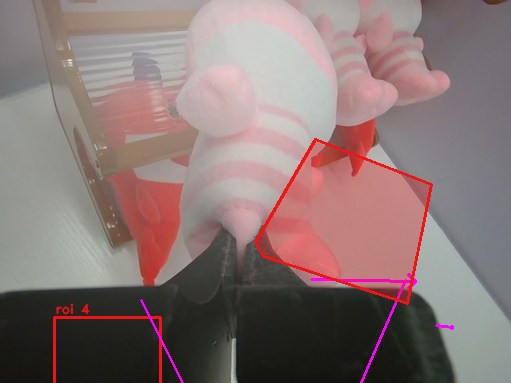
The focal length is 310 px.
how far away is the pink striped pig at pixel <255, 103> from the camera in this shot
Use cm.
13.6

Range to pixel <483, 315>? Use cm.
63.2

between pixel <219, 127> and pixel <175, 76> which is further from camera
pixel <175, 76>

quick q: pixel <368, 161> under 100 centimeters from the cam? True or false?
true

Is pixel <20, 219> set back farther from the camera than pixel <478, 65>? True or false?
false

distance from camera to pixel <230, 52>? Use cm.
14.1

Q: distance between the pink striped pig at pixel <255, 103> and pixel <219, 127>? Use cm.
2.1

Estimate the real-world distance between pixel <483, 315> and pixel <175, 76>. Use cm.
72.7

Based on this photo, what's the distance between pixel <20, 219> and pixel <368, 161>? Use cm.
55.4

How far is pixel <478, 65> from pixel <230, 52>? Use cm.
46.2

